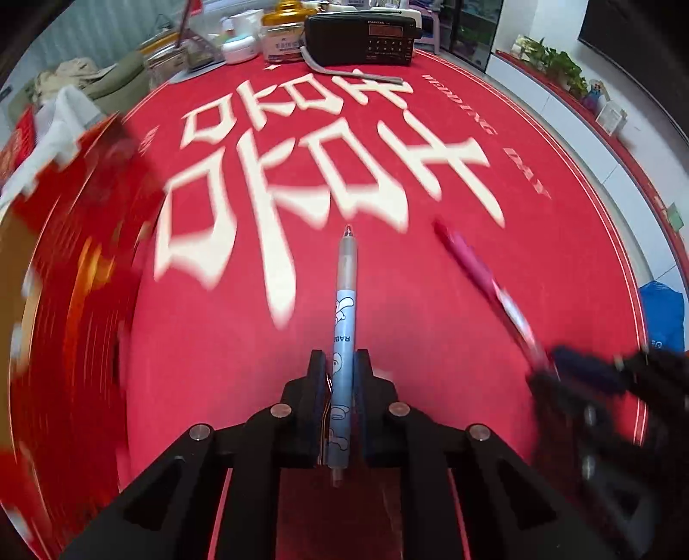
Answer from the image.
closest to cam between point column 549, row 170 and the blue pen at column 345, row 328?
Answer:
blue pen at column 345, row 328
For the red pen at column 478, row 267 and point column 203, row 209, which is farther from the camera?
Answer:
point column 203, row 209
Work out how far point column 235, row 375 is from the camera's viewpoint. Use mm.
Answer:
126
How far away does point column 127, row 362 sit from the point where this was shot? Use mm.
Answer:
126
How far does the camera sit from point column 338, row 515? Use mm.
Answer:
98
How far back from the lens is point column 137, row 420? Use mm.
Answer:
113
